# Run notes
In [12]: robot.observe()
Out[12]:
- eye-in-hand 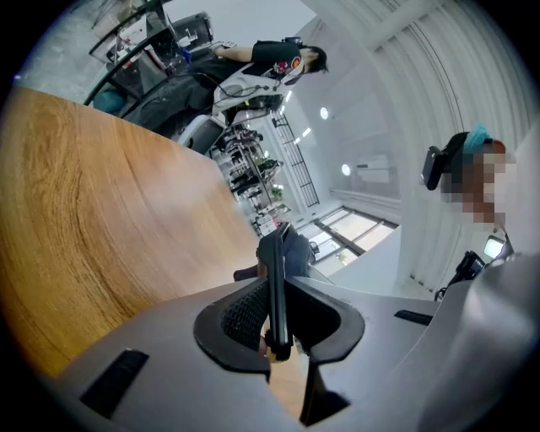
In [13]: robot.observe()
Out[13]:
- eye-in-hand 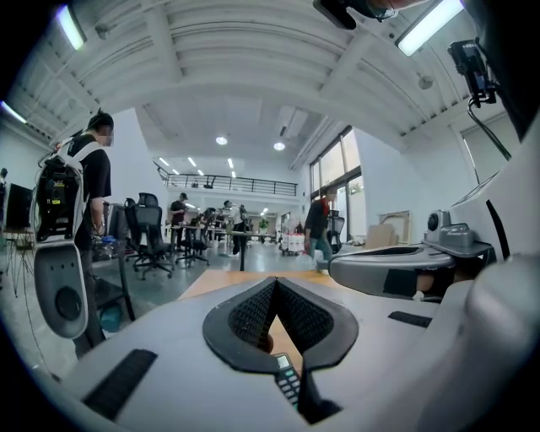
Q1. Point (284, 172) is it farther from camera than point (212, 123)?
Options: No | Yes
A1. Yes

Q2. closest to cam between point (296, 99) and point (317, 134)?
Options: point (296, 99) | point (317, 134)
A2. point (296, 99)

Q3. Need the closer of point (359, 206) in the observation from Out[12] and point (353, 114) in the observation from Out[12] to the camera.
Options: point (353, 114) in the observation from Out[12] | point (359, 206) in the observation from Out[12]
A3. point (353, 114) in the observation from Out[12]

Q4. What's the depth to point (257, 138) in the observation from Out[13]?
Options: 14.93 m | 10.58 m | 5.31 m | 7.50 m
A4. 5.31 m

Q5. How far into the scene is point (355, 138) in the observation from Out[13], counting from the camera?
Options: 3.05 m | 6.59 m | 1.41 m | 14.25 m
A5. 3.05 m

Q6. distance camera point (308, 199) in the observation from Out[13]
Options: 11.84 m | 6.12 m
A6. 6.12 m

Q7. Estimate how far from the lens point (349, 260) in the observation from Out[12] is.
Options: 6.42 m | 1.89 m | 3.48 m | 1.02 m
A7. 3.48 m

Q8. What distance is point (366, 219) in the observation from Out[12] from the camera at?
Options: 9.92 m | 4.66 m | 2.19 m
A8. 4.66 m

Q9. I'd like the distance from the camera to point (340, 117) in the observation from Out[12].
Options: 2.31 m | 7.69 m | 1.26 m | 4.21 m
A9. 4.21 m

